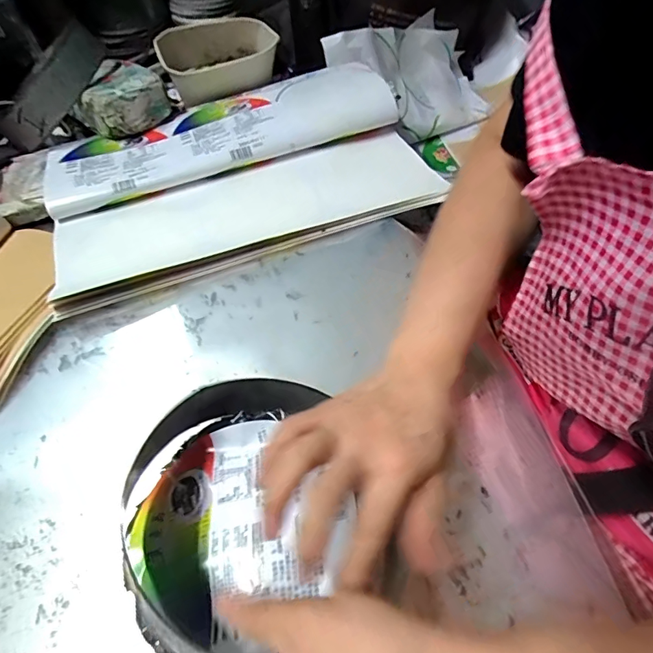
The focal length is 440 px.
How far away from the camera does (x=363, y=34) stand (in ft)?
2.37

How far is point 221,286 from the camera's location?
482 millimetres

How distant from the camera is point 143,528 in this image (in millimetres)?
300

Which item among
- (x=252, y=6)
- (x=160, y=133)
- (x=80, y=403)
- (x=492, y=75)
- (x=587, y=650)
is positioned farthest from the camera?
(x=492, y=75)

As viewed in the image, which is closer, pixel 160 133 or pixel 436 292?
pixel 436 292

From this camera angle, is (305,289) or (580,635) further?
(305,289)

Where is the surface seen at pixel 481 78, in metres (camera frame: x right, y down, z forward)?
(0.318, -0.510, 0.912)

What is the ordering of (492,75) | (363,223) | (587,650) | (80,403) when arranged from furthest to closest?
(492,75) > (363,223) > (80,403) > (587,650)

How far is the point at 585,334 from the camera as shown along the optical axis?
269 millimetres

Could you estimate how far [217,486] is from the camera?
31.9 centimetres

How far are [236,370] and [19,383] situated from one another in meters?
0.21

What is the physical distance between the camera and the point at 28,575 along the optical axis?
332mm

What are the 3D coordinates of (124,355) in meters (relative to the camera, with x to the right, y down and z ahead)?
(-0.205, 0.030, 0.450)

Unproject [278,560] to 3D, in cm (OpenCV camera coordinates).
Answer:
(-3.0, 14.8, 28.1)

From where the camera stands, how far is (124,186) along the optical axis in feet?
1.86

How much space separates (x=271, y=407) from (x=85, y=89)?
51.7 cm

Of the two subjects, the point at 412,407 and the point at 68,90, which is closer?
the point at 412,407

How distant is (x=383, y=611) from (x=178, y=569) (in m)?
0.14

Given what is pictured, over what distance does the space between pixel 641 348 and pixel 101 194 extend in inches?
23.37

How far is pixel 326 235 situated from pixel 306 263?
47 mm

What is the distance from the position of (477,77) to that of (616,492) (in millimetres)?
873

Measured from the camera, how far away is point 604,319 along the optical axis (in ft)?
0.83

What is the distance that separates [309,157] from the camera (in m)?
0.62
